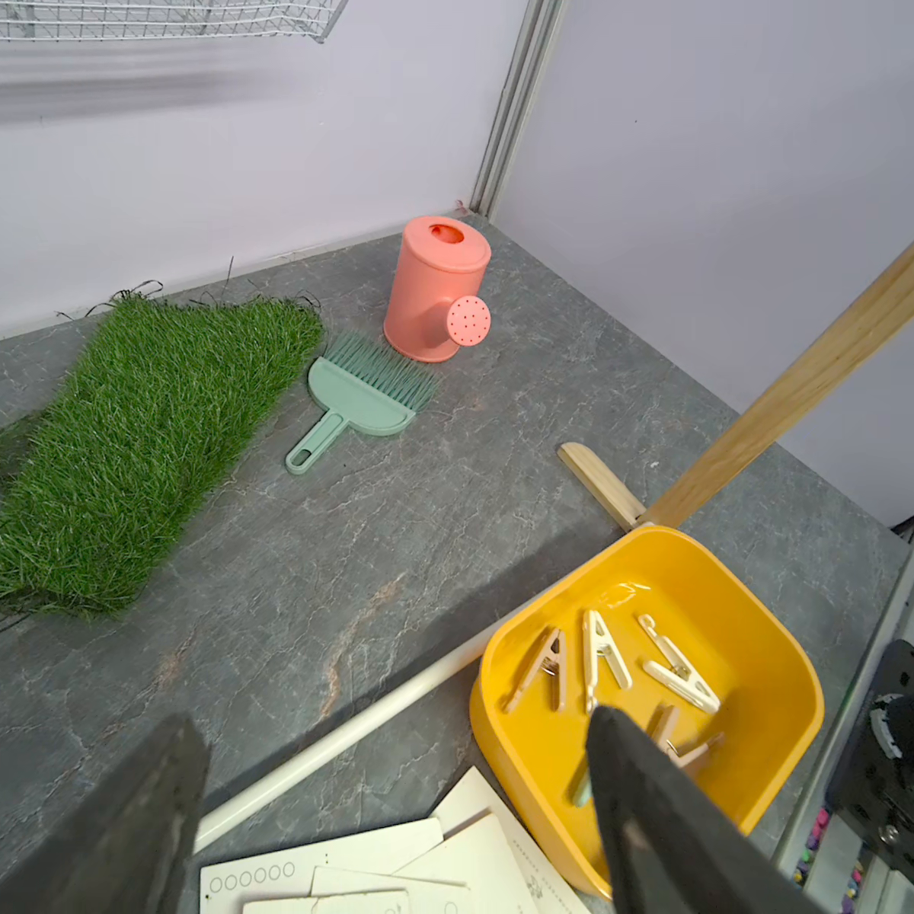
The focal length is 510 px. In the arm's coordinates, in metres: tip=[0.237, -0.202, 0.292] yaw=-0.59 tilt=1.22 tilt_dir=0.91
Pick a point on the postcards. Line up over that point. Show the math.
Postcards: at (320, 867)
Spot straight below the gripper: (298, 884)
Gap right in the picture ≈ 0.012 m
Gap up in the picture ≈ 0.007 m
Picture right, in the arm's axes = (cos(yaw), sin(yaw)) = (cos(-0.59), sin(-0.59)) = (0.831, -0.556)
Picture up, in the arm's axes = (-sin(yaw), cos(yaw)) = (0.556, 0.831)
Move = gap right * picture right + gap up * picture up = 0.012 * (0.831, -0.556) + 0.007 * (0.556, 0.831) = (0.014, -0.001) m
New position = tip + move = (0.237, -0.202) + (0.014, -0.001) = (0.251, -0.203) m
Length of the move = sqrt(0.014^2 + (-0.001)^2) = 0.014 m
Lined up already (within 0.02 m)? 0.014 < 0.02, so yes
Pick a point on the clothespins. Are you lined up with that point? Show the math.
Clothespins: at (606, 648)
Spot straight below the gripper: (298, 884)
Gap right in the picture ≈ 0.228 m
Gap up in the picture ≈ 0.141 m
Picture right, in the arm's axes = (cos(yaw), sin(yaw)) = (cos(-0.59), sin(-0.59)) = (0.831, -0.556)
Picture up, in the arm's axes = (-sin(yaw), cos(yaw)) = (0.556, 0.831)
Move = gap right * picture right + gap up * picture up = 0.228 * (0.831, -0.556) + 0.141 * (0.556, 0.831) = (0.268, -0.010) m
New position = tip + move = (0.237, -0.202) + (0.268, -0.010) = (0.505, -0.212) m
Length of the move = sqrt(0.268^2 + (-0.010)^2) = 0.268 m
Lined up (within 0.02 m)? 0.268 >= 0.02, so no
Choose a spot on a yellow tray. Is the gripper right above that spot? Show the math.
Yellow tray: at (787, 680)
Spot straight below the gripper: (298, 884)
Gap right in the picture ≈ 0.345 m
Gap up in the picture ≈ 0.112 m
Picture right, in the arm's axes = (cos(yaw), sin(yaw)) = (cos(-0.59), sin(-0.59)) = (0.831, -0.556)
Picture up, in the arm's axes = (-sin(yaw), cos(yaw)) = (0.556, 0.831)
Move = gap right * picture right + gap up * picture up = 0.345 * (0.831, -0.556) + 0.112 * (0.556, 0.831) = (0.349, -0.099) m
New position = tip + move = (0.237, -0.202) + (0.349, -0.099) = (0.586, -0.301) m
Length of the move = sqrt(0.349^2 + (-0.099)^2) = 0.363 m
Lined up (within 0.02 m)? 0.363 >= 0.02, so no
